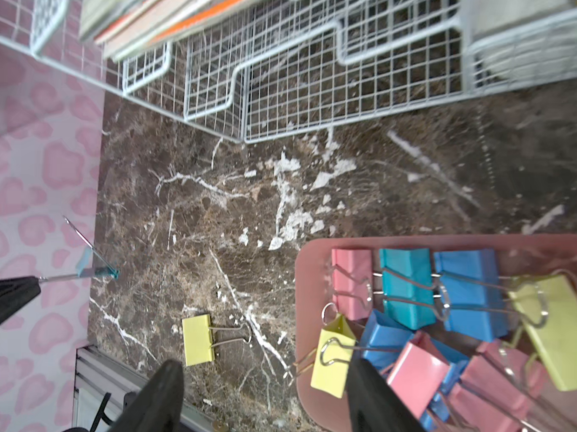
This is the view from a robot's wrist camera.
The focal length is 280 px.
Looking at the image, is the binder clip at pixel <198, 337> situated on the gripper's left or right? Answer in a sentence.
The binder clip at pixel <198, 337> is positioned to the gripper's left.
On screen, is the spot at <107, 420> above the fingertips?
Nope.
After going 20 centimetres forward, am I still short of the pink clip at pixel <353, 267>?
Nope
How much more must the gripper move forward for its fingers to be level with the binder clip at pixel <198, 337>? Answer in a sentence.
The along-axis distance from the fingertips to the binder clip at pixel <198, 337> works out to 18.1 centimetres.
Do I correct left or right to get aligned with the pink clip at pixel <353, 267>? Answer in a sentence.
To grasp the pink clip at pixel <353, 267>, the jaws have to slide right.
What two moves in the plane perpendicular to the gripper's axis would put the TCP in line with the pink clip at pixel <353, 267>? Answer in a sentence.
The in-plane displacement from the gripper axis to the pink clip at pixel <353, 267> amounts to 7.1 centimetres to the right and 4.6 centimetres down.
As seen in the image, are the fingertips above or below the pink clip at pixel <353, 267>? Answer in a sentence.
In the image, the fingertips are below the pink clip at pixel <353, 267>.
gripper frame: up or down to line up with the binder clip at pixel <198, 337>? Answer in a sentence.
To aim directly at the binder clip at pixel <198, 337>, the end effector must shift, in its own frame, down.
